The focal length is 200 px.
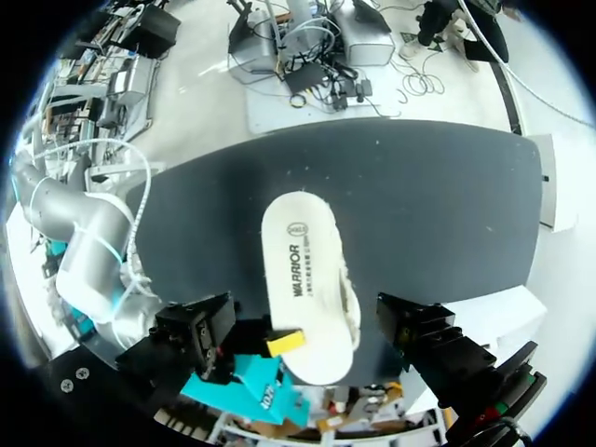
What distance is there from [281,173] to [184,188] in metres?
0.224

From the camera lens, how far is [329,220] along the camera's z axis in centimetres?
16.3

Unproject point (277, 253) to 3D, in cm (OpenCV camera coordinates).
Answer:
(-2.4, 2.2, 17.3)

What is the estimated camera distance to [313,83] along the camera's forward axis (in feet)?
2.572

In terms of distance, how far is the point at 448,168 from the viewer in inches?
10.46

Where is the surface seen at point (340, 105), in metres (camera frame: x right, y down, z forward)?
(0.173, -0.585, 0.791)

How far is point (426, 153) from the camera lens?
26.8cm

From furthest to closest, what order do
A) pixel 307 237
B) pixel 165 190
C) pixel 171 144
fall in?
pixel 171 144 → pixel 165 190 → pixel 307 237

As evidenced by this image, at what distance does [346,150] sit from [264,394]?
518 mm

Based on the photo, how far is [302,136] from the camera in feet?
0.980

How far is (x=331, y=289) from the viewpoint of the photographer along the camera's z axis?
0.176m

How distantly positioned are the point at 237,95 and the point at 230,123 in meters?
0.189

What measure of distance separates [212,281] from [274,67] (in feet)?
3.157

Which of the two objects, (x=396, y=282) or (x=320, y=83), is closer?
(x=396, y=282)

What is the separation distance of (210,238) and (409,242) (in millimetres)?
388

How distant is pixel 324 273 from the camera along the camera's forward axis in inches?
6.82

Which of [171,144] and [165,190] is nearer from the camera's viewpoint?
[165,190]

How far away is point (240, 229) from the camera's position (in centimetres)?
36.2

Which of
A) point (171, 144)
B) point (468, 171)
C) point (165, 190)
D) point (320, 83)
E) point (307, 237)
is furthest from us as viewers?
point (171, 144)

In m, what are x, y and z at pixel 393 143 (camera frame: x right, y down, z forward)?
(0.146, -0.139, 0.275)

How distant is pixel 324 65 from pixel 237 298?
1072 millimetres

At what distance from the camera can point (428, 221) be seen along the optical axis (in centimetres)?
29.8

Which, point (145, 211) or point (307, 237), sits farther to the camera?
point (145, 211)
